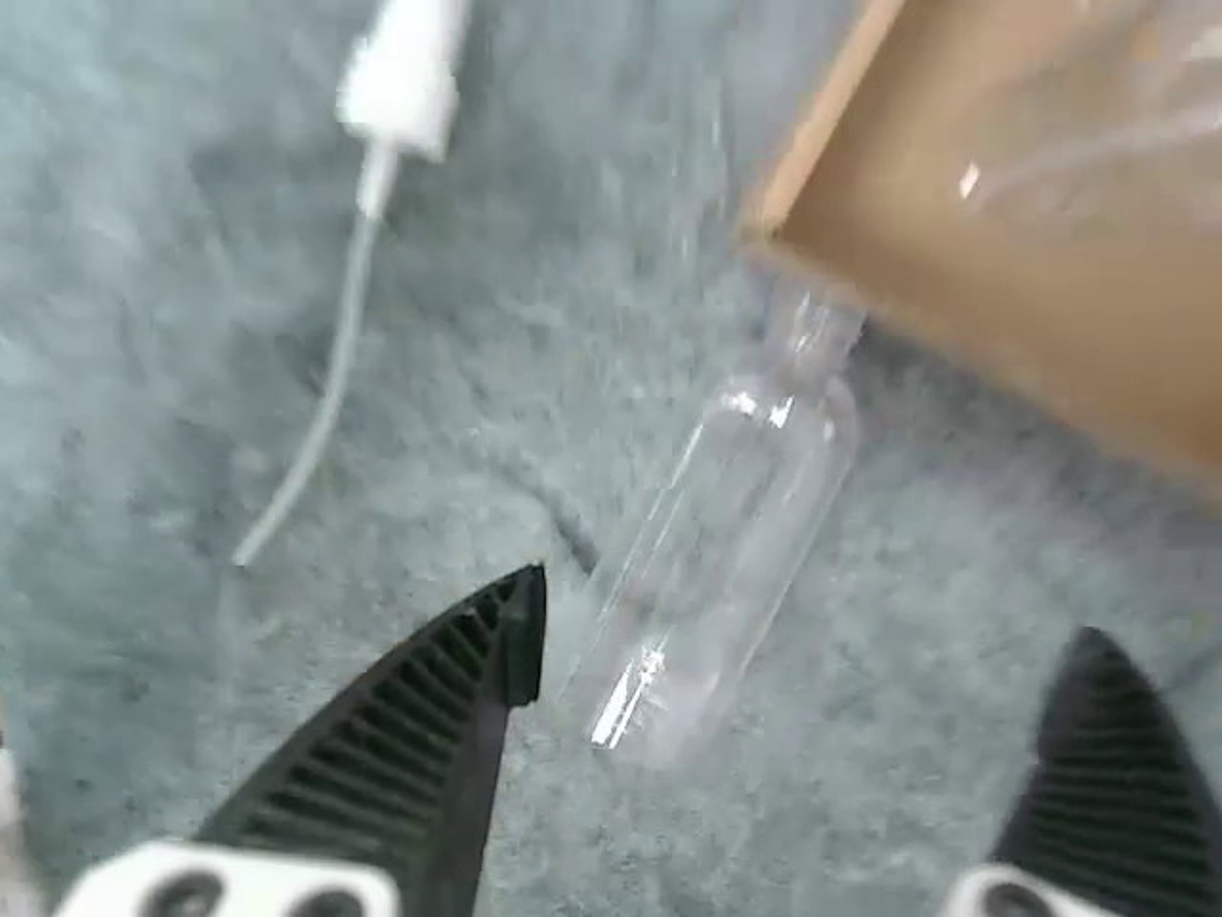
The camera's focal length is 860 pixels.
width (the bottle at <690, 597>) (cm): 4
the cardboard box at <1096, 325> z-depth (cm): 21
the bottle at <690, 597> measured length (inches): 5
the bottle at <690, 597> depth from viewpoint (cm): 22
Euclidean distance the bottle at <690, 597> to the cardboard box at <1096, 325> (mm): 121
